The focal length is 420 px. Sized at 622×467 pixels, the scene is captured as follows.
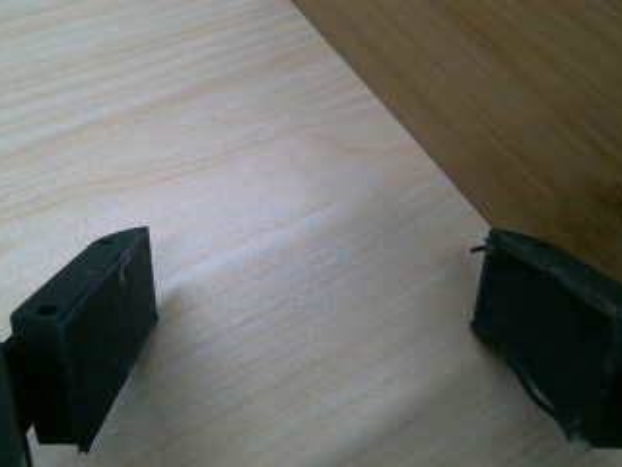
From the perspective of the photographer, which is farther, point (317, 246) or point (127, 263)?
point (317, 246)

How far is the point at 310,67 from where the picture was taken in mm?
142

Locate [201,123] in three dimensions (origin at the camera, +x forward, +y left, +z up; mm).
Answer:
(128, 34, 34)

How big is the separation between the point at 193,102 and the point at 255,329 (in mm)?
77

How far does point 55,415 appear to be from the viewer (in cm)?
6.0

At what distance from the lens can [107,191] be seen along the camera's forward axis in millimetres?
114

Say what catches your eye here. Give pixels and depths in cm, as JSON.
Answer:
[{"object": "box wall", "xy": [551, 117], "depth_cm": 8.7}]

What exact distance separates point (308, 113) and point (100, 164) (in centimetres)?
6.4

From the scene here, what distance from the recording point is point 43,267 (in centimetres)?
10.2

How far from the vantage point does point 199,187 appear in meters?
0.117

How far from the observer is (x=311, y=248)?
11.0 centimetres

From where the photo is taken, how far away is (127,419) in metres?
0.087

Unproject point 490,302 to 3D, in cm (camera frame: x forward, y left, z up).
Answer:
(8.8, -3.6, -1.4)

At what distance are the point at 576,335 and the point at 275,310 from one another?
60mm

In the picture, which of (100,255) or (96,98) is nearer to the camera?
(100,255)

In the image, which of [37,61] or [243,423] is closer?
[243,423]

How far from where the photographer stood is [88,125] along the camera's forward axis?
0.126 meters
